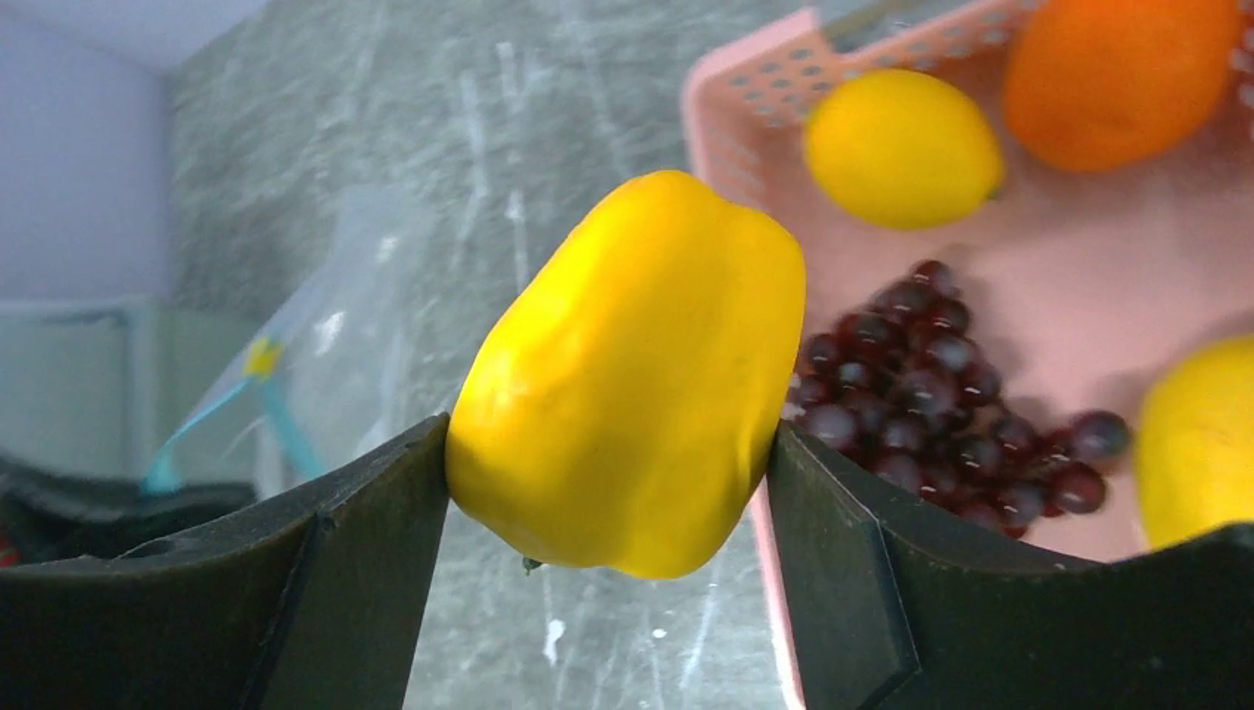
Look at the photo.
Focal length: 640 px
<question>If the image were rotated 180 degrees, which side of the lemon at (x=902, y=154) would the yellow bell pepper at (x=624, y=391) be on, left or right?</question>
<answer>right</answer>
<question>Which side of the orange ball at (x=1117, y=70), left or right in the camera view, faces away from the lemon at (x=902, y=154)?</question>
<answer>right</answer>
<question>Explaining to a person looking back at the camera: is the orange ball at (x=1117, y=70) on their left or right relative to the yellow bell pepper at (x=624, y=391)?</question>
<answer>left</answer>
